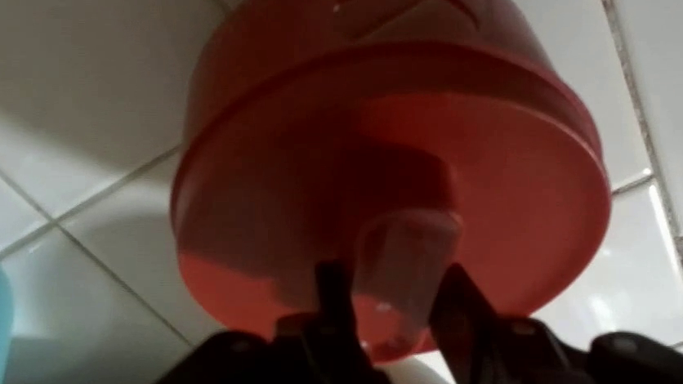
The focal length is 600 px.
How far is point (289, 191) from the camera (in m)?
0.147
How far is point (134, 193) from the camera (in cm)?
23.9
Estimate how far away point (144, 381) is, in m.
0.314
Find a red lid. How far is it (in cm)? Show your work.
Position in the image: (391, 155)
Edge pixels: (174, 228), (567, 88)
Apparent size = sqrt((567 - 174)^2 + (228 - 88)^2) = 417 px
Real size ≈ 10.1 cm
Depth = focal length * real size / apparent size = 600 * 10.1 / 417 = 14.5 cm
